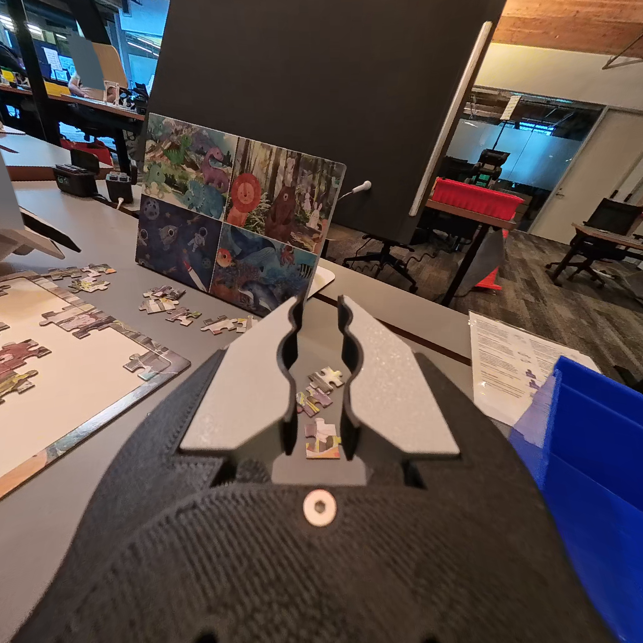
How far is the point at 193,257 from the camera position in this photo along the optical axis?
41.3 centimetres

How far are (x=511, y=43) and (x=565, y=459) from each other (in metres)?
6.963

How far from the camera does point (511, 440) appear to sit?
28.6 centimetres

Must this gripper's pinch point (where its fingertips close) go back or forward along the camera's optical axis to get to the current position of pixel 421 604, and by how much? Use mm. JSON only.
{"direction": "back", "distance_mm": 113}

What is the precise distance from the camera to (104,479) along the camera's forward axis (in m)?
0.058

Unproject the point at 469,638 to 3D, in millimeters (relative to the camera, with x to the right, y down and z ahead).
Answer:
(20, 43, 37)

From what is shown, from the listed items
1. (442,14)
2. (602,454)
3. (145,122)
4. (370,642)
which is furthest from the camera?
(145,122)

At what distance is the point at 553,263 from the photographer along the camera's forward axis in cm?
400.8

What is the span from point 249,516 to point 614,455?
380mm

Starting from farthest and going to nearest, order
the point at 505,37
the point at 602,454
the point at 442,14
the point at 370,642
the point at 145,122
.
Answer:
the point at 505,37
the point at 145,122
the point at 442,14
the point at 602,454
the point at 370,642

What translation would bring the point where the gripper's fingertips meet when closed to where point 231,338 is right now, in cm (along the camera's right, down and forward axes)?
(-11.5, 3.7, 19.5)

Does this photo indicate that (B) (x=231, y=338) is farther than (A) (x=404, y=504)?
Yes

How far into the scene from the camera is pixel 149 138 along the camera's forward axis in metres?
0.392

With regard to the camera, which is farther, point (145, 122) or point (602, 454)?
point (145, 122)

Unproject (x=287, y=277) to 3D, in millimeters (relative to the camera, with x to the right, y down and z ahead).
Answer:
(-47, -60, 373)

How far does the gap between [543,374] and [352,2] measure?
571 millimetres

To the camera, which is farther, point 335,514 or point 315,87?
point 315,87

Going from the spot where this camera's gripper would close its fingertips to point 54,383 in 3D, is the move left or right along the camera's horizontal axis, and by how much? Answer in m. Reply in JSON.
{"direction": "left", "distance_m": 0.246}

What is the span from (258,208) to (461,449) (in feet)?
1.222

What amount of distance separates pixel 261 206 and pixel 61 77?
6058mm

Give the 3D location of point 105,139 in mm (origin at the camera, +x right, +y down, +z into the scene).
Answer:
(-2869, -2411, 3581)

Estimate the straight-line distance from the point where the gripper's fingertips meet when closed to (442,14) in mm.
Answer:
394

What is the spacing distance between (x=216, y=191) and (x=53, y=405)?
1.002ft

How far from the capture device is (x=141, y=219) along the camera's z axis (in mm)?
426

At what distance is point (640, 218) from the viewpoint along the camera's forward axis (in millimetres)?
3805

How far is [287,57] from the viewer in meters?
0.357

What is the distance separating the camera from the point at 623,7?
3586 mm
